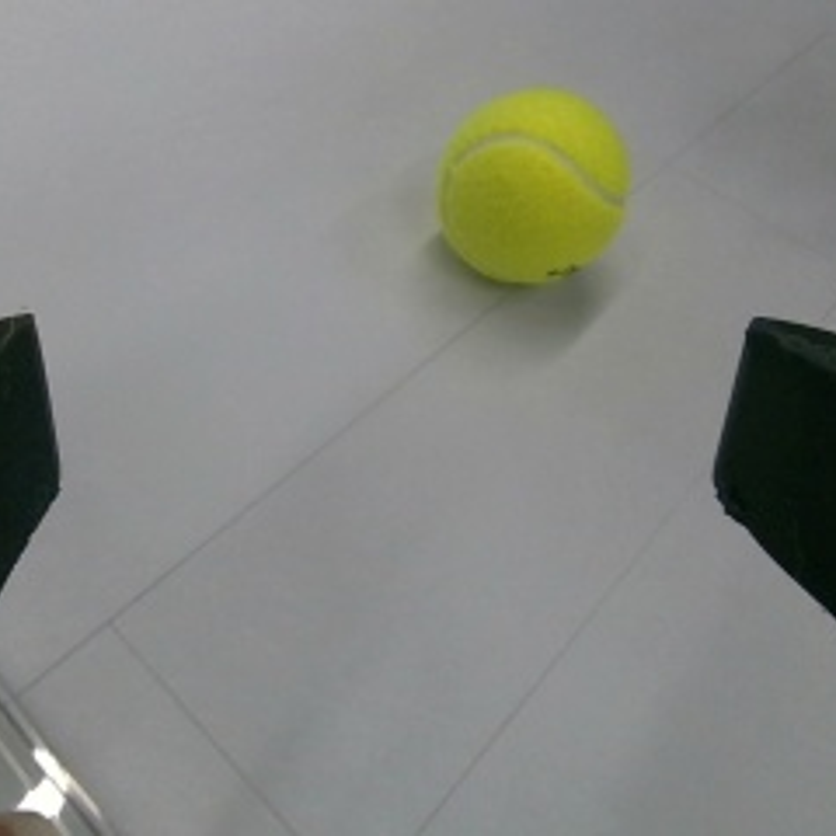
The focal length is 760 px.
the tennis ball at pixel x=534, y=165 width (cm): 6.2
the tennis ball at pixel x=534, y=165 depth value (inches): 9.4
